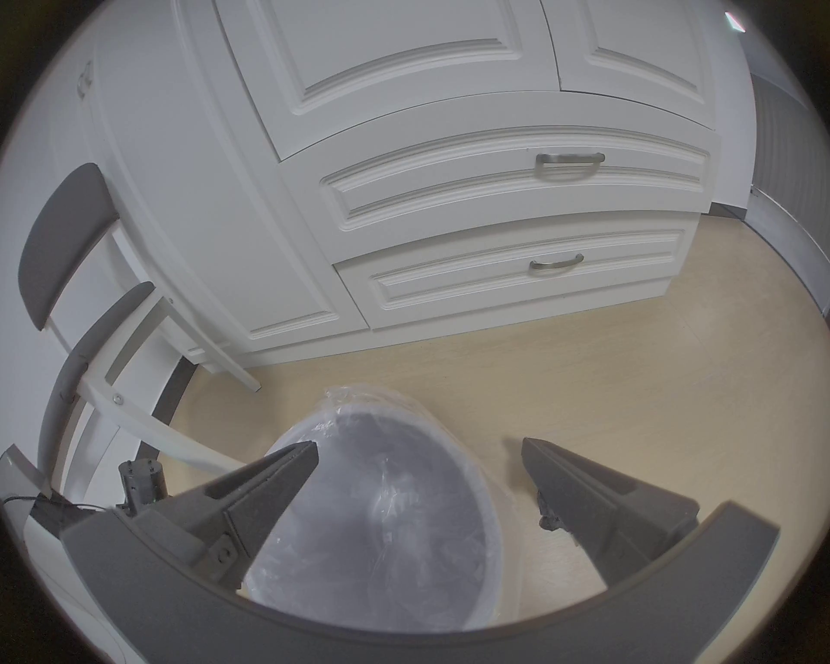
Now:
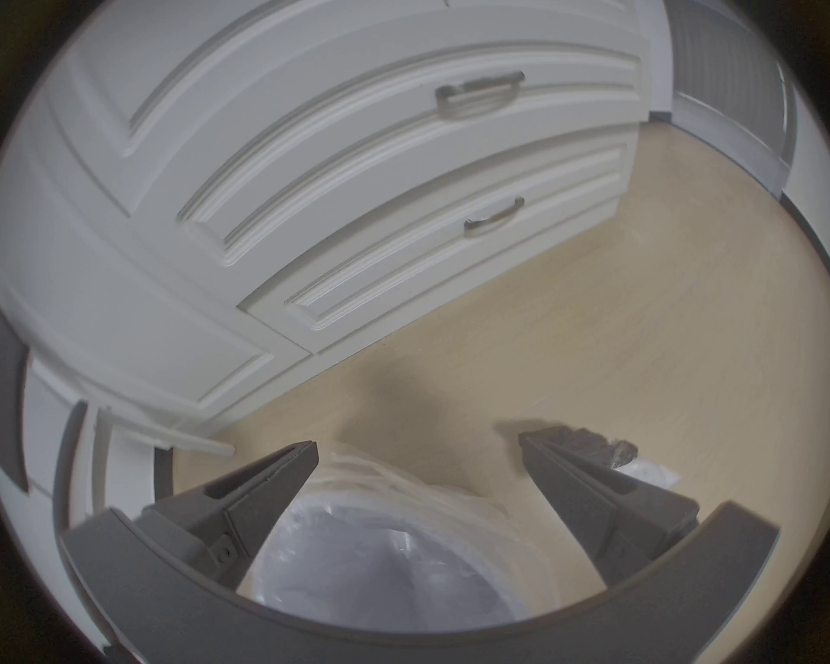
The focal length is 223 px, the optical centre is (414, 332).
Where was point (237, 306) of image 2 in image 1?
[333, 265]
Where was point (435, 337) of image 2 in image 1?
[476, 351]
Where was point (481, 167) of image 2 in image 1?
[555, 222]
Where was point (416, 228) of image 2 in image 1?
[492, 255]
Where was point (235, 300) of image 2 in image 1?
[334, 259]
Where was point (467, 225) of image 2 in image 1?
[532, 264]
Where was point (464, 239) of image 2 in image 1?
[527, 276]
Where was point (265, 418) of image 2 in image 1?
[301, 370]
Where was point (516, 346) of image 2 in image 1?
[543, 379]
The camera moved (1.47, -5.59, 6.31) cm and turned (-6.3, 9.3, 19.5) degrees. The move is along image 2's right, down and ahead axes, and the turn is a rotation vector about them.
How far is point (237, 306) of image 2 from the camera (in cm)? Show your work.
Match in image 1: (333, 265)
Lens distortion: too large to triangulate
Depth: about 27.1 cm
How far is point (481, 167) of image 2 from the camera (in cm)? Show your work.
Match in image 1: (555, 222)
Lens distortion: too large to triangulate
Depth: about 24.5 cm
